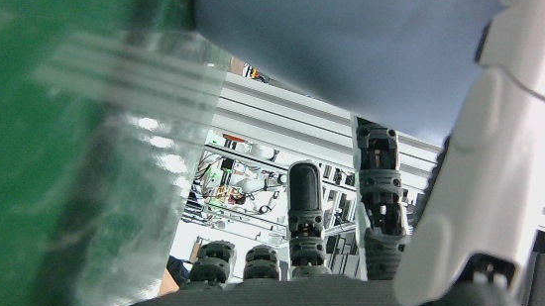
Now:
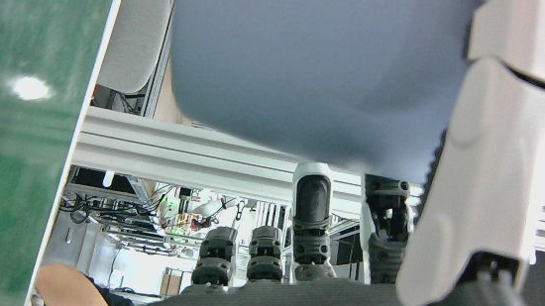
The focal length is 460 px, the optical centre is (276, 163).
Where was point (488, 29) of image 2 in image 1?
moved
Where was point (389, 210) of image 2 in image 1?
moved
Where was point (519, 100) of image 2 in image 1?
moved
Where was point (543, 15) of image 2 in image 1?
moved
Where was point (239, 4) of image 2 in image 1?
out of view
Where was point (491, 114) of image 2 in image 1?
moved
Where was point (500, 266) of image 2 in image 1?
on the gripper
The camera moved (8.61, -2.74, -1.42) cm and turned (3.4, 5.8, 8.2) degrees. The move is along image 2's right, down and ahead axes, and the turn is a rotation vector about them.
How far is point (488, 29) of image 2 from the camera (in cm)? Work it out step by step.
Same point in image 1: it moved, so can't triangulate
Depth ≈ 8.1 cm
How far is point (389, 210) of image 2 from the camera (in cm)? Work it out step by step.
Same point in image 1: it moved, so can't triangulate
Depth ≈ 17.5 cm
